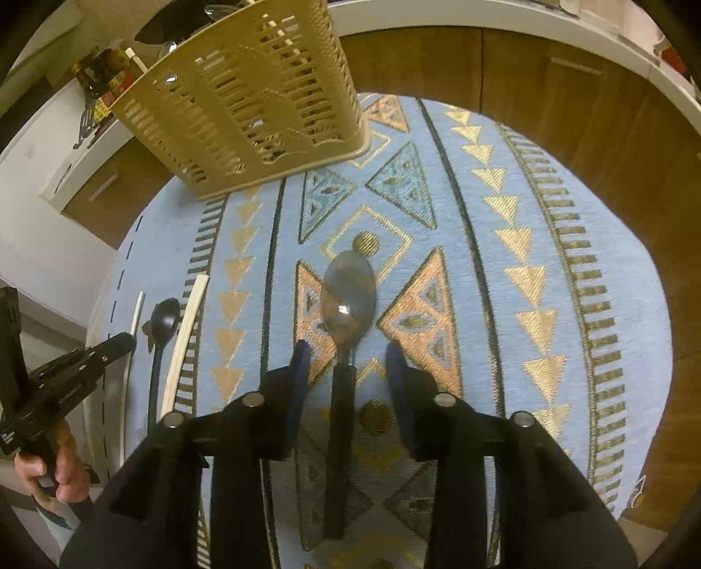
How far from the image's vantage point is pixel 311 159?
0.660 ft

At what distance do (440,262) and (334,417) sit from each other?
0.343 feet

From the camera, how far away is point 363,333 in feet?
0.471

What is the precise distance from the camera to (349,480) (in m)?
0.116

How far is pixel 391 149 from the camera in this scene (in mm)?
195

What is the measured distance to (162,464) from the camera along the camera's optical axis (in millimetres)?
45

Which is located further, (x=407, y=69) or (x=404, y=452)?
(x=407, y=69)

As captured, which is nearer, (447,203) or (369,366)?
(369,366)

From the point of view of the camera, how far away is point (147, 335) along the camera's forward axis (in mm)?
193

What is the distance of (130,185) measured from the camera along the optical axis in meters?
0.410

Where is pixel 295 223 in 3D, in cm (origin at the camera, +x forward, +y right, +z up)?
(19.0, -3.9, 4.5)

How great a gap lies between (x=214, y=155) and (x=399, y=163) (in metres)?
0.151

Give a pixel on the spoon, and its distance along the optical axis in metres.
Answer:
(348,297), 0.143 metres

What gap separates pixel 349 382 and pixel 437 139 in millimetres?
190

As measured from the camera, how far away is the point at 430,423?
0.072 metres

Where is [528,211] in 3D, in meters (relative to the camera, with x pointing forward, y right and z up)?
(0.145, 0.119, 0.048)

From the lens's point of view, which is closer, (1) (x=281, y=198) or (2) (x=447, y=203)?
(2) (x=447, y=203)

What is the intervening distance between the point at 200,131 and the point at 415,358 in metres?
0.219
